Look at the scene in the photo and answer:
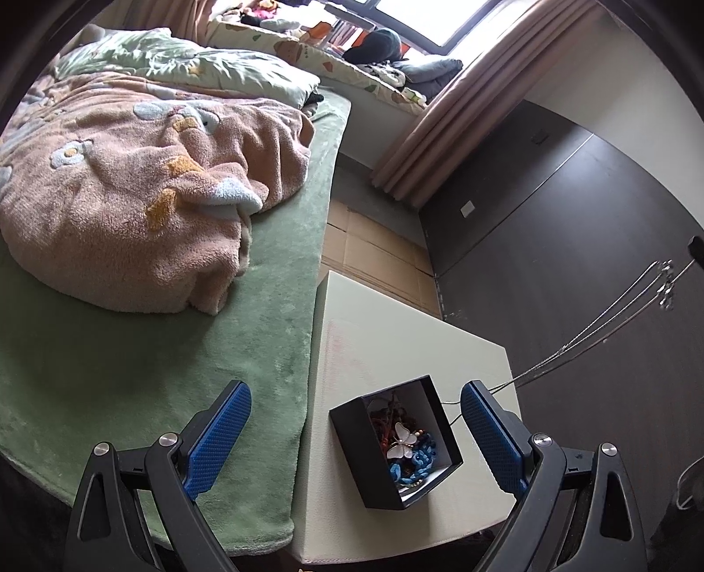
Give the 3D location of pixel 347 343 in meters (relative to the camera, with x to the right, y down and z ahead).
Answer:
(-0.006, 0.069, 0.324)

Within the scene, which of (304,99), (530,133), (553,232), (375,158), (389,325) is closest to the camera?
(389,325)

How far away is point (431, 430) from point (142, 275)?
1.089ft

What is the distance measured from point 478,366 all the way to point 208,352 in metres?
0.436

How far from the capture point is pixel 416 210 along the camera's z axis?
1907 mm

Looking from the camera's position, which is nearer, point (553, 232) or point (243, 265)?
point (243, 265)

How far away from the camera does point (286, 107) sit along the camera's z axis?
53.4cm

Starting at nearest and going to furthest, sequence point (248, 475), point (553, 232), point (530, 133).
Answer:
point (248, 475) → point (553, 232) → point (530, 133)

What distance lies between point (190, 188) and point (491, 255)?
1.219 meters

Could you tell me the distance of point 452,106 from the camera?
1.223m

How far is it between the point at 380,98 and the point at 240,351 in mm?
1655

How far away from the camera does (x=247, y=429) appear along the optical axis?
204 mm

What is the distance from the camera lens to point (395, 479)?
20.6cm

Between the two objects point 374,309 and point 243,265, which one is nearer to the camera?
point 243,265

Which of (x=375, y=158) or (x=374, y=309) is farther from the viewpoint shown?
(x=375, y=158)

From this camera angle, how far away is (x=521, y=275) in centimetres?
93.8

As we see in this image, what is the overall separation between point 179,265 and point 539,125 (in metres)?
1.683

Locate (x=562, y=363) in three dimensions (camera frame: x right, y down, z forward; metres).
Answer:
(0.670, 0.233, 0.646)

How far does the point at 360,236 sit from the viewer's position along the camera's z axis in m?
1.325

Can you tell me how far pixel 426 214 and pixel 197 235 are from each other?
1773 millimetres

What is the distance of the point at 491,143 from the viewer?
1.391 metres

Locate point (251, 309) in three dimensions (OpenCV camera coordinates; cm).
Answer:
(-10.9, 2.4, 28.0)

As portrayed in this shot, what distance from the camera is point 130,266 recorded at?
0.172 metres
